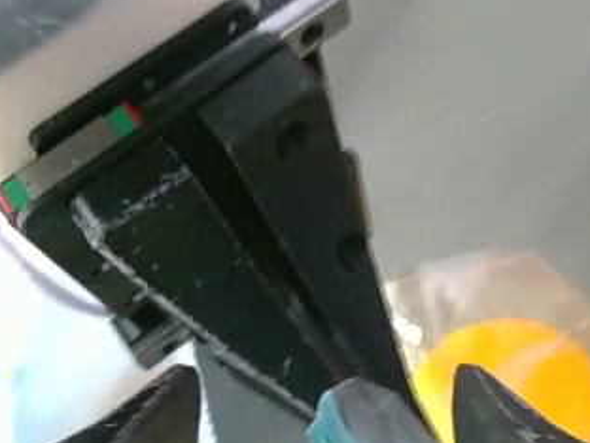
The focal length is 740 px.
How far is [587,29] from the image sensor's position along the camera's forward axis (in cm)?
38.9

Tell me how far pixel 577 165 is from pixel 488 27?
0.122 meters

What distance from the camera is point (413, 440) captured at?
172 mm

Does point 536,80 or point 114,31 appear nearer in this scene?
point 114,31

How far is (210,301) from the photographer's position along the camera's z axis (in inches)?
5.98

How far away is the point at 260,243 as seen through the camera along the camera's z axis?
155 millimetres

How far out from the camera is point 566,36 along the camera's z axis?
39.8cm

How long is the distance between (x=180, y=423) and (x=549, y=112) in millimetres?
320

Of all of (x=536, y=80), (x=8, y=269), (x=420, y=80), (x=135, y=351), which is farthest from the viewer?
(x=8, y=269)

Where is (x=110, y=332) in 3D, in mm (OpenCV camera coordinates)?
(-177, 108, 723)

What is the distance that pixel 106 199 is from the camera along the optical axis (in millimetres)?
136

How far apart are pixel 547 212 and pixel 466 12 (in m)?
0.159

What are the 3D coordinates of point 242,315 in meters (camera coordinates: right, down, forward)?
(-0.011, 0.020, 0.156)

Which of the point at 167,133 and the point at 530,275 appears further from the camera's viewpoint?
the point at 530,275

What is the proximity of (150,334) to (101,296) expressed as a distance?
0.150 feet

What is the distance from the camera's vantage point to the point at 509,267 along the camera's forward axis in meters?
0.381

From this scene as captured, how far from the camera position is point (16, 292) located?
98.1 cm

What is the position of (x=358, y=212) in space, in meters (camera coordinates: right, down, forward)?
(0.014, -0.002, 0.158)

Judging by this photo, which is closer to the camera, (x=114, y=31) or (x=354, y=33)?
(x=114, y=31)

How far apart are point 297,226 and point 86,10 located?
5.6cm

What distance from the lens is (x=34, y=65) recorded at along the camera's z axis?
132 millimetres

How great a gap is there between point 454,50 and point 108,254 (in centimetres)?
37.2

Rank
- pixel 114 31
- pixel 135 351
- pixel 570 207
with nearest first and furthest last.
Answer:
pixel 114 31
pixel 135 351
pixel 570 207
